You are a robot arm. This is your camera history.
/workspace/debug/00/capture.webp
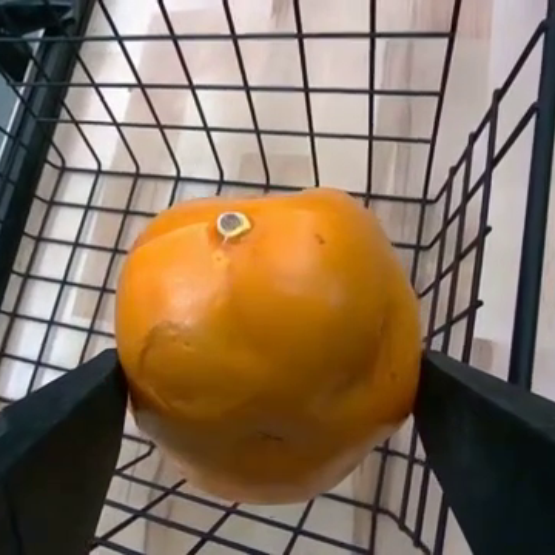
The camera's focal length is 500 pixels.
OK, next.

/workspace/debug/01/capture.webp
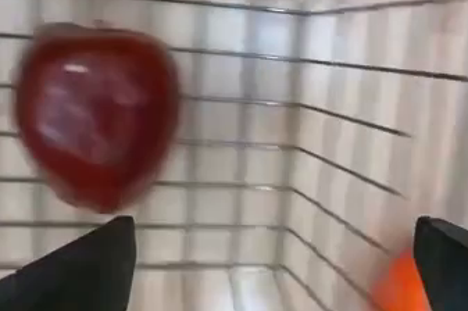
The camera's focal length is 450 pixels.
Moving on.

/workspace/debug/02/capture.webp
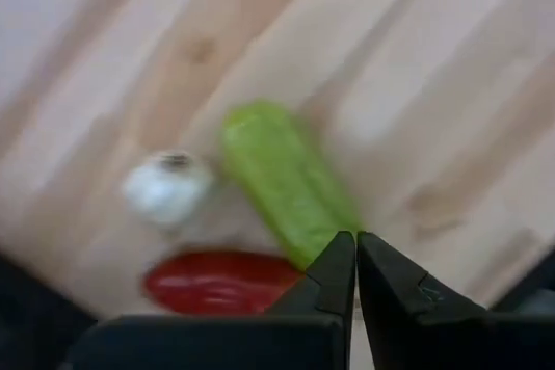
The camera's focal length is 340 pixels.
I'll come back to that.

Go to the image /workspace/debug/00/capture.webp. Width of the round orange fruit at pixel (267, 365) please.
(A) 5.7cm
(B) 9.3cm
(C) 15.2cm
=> (A) 5.7cm
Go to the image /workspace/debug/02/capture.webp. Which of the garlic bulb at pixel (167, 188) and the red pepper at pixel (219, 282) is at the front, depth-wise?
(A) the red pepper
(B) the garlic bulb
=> (B) the garlic bulb
